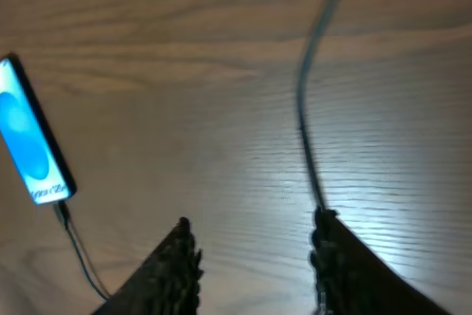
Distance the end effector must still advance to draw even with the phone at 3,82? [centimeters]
26.6 cm
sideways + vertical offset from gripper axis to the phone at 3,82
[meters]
Left: 0.251 m and down: 0.038 m
